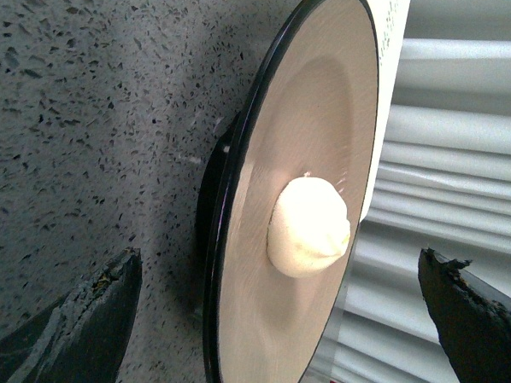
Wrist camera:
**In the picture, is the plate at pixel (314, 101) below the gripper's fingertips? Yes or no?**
no

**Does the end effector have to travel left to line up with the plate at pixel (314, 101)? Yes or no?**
no

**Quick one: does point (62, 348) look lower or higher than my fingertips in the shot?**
lower

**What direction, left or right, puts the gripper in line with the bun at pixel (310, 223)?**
right

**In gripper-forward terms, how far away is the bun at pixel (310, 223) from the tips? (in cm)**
roughly 6.3 cm

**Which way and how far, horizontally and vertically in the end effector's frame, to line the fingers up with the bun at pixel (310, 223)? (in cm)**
right by 2.5 cm, then down by 3.4 cm

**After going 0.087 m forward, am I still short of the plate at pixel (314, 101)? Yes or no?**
yes

